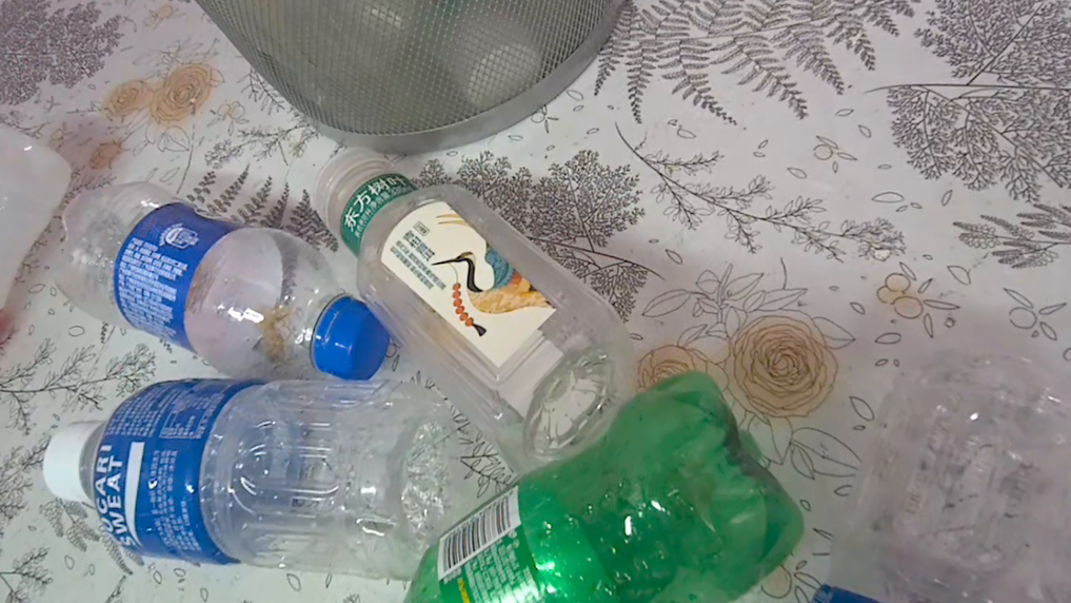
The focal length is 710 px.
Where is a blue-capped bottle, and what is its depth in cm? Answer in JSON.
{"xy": [232, 293], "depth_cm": 28.7}
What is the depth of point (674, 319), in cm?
28.8
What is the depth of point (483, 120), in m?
0.34
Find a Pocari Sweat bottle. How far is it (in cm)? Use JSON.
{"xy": [976, 535], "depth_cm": 23.0}
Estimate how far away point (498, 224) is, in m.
0.26
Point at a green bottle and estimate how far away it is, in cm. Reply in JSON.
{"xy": [647, 530], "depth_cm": 19.5}
